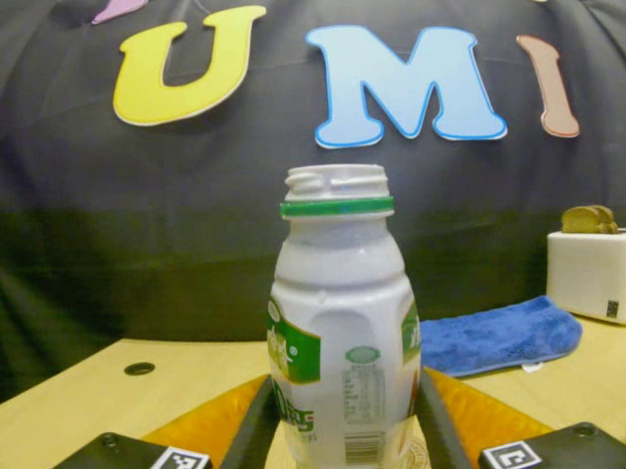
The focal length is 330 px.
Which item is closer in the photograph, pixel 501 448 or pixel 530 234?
pixel 501 448

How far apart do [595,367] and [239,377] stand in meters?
0.493

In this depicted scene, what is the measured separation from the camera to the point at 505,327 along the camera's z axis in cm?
39.0

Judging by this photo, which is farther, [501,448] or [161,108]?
[161,108]

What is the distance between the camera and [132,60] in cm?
55.3

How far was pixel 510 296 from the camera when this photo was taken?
0.516 m

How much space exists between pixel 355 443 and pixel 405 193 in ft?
1.562

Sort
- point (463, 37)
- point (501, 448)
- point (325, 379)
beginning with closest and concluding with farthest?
point (501, 448) < point (325, 379) < point (463, 37)

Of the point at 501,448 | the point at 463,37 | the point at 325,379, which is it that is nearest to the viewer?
the point at 501,448

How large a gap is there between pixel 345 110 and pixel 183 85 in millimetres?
334

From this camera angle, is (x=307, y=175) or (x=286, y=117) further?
(x=286, y=117)

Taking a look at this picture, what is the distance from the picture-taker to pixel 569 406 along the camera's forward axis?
200mm

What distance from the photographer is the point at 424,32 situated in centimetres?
50.9

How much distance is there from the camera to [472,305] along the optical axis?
0.520m

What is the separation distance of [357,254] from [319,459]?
0.329 feet

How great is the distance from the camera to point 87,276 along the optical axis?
563mm

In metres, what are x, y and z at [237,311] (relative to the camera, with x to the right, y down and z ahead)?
(-0.136, 0.155, 0.545)

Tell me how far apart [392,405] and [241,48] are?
0.685m

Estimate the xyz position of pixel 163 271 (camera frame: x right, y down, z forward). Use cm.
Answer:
(-28.1, 7.8, 55.0)

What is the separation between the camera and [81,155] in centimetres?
55.9

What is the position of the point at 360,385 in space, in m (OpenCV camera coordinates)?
(0.014, 0.056, 0.092)

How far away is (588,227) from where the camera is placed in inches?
15.20

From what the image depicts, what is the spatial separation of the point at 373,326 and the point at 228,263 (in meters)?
0.481
